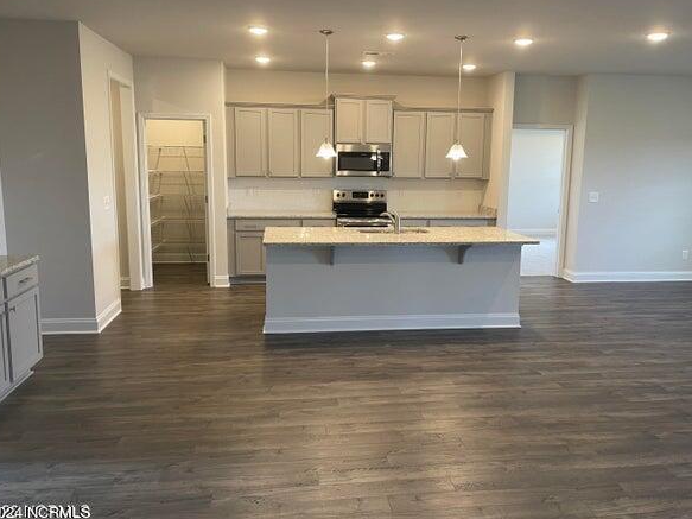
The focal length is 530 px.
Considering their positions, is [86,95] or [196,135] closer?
[86,95]

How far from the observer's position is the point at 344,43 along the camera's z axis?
16.6 ft

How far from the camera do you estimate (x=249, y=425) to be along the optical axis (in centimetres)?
310

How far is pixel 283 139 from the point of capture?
6734mm

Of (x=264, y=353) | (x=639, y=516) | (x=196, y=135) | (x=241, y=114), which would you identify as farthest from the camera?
(x=196, y=135)

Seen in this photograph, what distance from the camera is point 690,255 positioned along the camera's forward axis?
7.15 meters

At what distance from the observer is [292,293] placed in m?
4.77

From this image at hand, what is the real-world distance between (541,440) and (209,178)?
15.8ft

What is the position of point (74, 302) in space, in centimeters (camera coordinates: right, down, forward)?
(-240, 38, 471)

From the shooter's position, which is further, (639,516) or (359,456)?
(359,456)

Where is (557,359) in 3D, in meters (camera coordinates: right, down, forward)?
(1.68, 0.79, 4.22)

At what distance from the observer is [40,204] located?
451 centimetres

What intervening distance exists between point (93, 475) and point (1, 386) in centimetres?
112

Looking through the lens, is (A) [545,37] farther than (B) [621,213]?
No

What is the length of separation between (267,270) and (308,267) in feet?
1.17

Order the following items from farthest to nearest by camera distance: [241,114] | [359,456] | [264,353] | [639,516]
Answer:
[241,114]
[264,353]
[359,456]
[639,516]

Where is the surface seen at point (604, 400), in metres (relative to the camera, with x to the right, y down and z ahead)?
(1.70, 0.93, 3.48)

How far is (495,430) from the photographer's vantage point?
308cm

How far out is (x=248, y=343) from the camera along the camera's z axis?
14.8 feet

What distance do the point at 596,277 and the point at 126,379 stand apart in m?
5.92

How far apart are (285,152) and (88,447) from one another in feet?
15.2

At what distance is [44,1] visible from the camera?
3756 mm

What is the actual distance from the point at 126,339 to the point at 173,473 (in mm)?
2303
